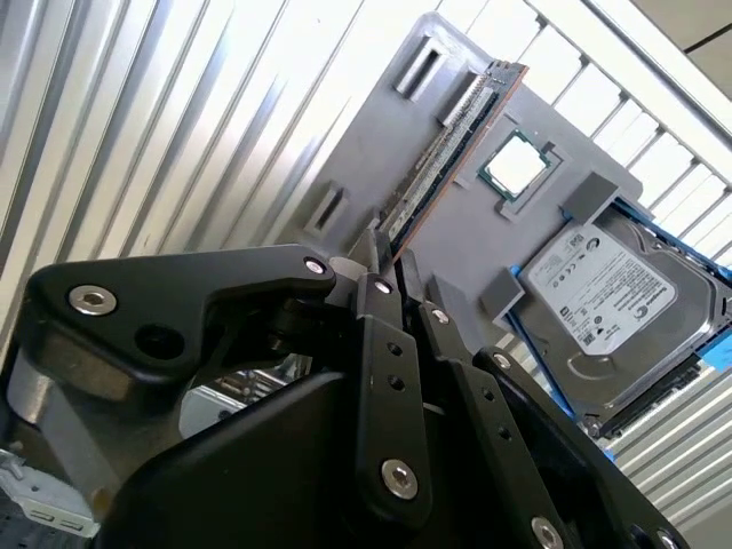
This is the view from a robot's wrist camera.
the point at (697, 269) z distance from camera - 23.2 cm
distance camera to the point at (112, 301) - 6.8 cm
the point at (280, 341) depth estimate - 10.4 cm
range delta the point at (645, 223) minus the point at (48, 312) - 21.4 cm
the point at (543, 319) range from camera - 30.7 cm
